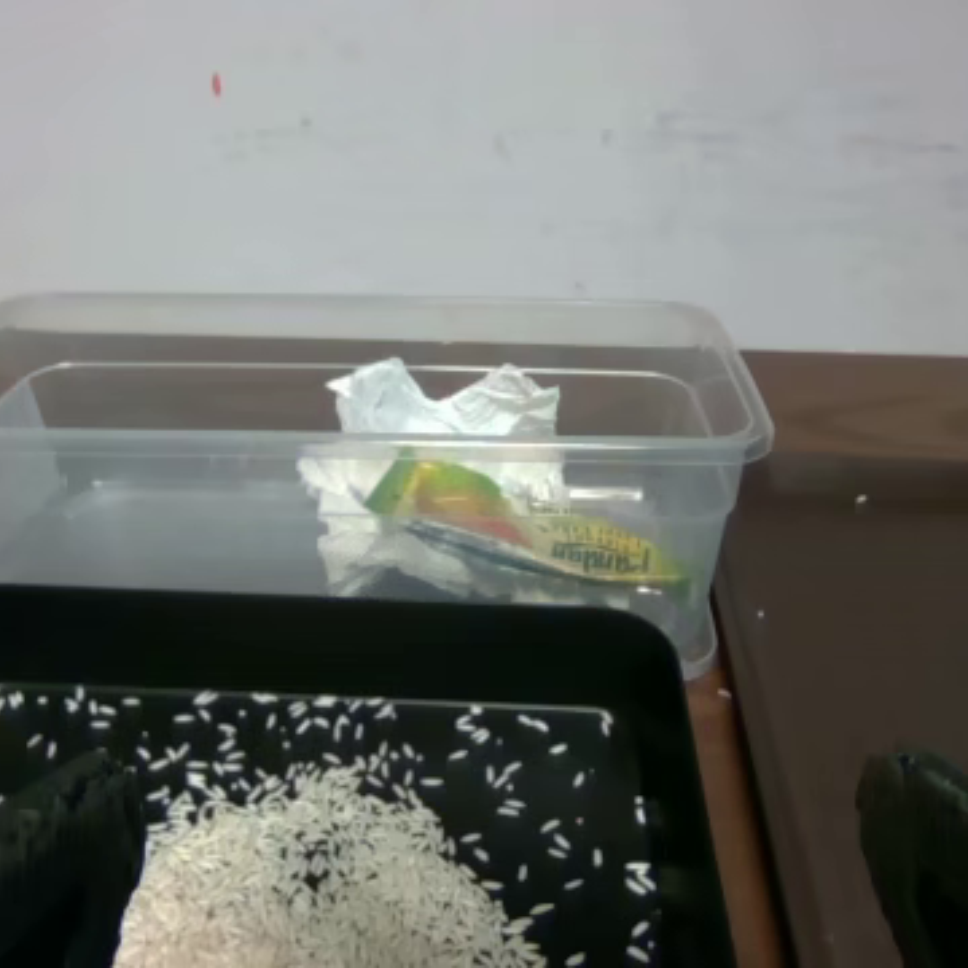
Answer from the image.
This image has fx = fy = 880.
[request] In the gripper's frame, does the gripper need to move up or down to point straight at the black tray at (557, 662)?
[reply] Down
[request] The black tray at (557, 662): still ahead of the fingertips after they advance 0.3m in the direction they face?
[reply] No
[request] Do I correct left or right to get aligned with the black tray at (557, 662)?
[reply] Right
